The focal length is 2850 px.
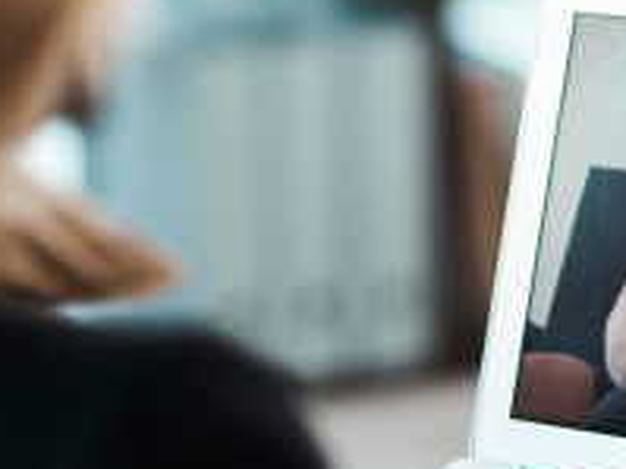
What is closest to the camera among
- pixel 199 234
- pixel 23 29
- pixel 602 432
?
pixel 23 29

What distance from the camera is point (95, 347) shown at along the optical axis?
3.25ft

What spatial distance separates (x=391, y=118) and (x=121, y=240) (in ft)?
7.11

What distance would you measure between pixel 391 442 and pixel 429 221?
283 millimetres

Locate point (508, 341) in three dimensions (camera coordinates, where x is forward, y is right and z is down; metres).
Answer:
(1.51, 0.10, 0.06)

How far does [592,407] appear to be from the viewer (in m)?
1.49

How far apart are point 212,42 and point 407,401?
498mm

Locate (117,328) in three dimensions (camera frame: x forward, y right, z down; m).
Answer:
(1.03, -0.07, 0.03)

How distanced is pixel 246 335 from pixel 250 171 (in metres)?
0.20

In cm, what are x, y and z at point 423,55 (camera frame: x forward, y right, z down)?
(328, 13, -21)

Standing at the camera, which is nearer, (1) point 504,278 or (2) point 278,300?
(1) point 504,278

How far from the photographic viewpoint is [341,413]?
132 inches

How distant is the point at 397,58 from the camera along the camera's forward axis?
3283mm

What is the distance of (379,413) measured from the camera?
11.0ft

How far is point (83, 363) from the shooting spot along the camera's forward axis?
3.23 feet

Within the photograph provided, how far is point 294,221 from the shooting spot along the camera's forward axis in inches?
131

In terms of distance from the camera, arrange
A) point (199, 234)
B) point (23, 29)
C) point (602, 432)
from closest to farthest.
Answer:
point (23, 29) < point (602, 432) < point (199, 234)

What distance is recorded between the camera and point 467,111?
3319 mm

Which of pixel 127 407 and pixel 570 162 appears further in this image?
pixel 570 162

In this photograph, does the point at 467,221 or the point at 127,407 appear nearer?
the point at 127,407

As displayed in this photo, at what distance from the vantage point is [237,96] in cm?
325

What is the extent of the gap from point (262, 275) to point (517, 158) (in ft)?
6.01

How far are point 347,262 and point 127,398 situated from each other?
7.83ft
